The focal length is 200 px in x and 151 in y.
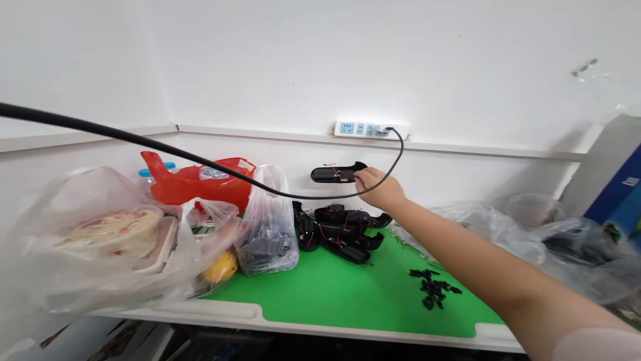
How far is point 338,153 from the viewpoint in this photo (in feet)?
1.83

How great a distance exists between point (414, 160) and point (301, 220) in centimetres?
42.3

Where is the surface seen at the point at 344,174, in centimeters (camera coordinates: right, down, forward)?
(6.0, -1.9, 48.2)

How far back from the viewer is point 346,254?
18.24 inches

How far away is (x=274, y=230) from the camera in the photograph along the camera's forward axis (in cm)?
41.9

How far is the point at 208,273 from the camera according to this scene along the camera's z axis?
0.38 metres

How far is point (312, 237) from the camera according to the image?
0.53m

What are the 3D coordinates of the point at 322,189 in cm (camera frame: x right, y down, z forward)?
(0.9, 4.0, 63.6)

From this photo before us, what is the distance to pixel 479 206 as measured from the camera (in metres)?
0.54

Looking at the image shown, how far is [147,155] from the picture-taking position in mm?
342

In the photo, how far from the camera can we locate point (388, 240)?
1.832 ft

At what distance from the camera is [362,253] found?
1.506 feet

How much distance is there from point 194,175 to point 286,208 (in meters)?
0.27

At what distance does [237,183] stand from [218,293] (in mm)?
288

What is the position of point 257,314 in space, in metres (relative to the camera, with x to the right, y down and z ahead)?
(-0.109, 0.306, 0.351)

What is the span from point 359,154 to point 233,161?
367mm

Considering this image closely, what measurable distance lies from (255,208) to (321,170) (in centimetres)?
19.2
